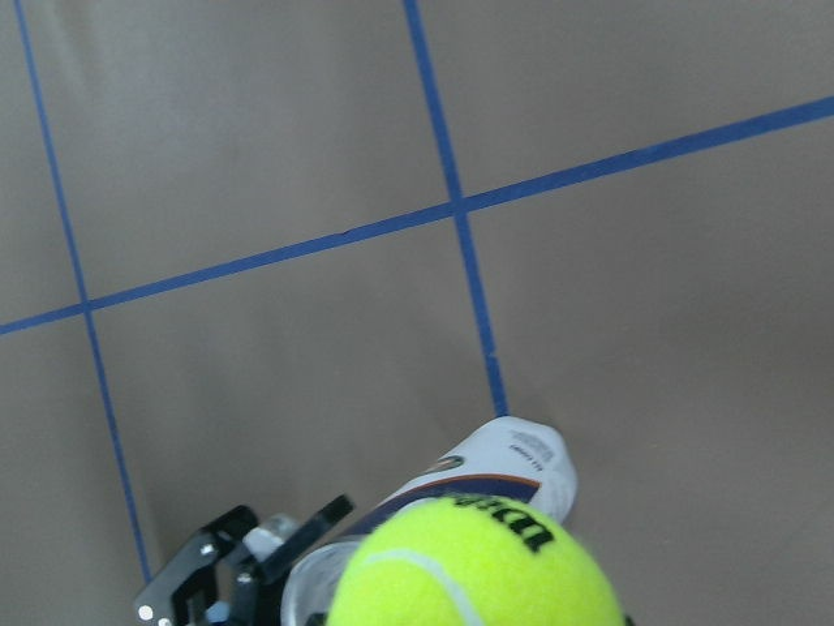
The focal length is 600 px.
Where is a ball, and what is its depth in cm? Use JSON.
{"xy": [456, 560], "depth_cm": 12.0}
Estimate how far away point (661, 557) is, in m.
0.377
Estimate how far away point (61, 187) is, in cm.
58.1
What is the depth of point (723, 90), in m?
0.334
